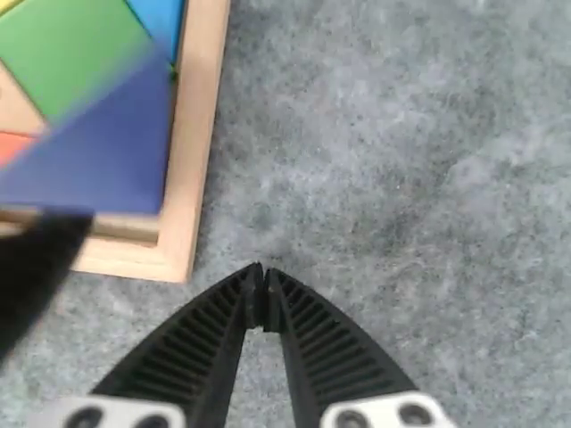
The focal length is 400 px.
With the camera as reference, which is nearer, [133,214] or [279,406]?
[133,214]

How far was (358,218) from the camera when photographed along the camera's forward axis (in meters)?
0.131

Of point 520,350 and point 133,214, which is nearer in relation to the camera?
point 133,214

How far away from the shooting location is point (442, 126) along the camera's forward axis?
13.0 cm

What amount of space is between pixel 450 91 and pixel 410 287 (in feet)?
0.212

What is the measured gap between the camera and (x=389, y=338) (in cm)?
13.5

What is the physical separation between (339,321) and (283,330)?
16mm

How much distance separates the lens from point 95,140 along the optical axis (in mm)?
105

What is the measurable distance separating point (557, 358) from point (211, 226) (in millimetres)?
128

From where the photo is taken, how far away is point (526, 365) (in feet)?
0.459

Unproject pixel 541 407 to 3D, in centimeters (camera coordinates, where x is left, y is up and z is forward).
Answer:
(-8.7, -6.8, 14.2)

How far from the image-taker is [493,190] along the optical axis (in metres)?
0.133

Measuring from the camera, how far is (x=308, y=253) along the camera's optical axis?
0.130m

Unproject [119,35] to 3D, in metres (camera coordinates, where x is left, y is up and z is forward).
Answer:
(0.047, 0.048, 0.108)

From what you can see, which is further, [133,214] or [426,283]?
[426,283]

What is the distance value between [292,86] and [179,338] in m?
0.080

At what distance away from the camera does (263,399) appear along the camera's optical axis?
134 mm

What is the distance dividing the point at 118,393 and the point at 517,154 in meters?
0.132

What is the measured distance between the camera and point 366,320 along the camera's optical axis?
0.133 meters

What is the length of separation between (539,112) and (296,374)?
0.114 meters

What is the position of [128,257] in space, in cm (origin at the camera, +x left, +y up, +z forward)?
(4.8, -1.2, 11.6)
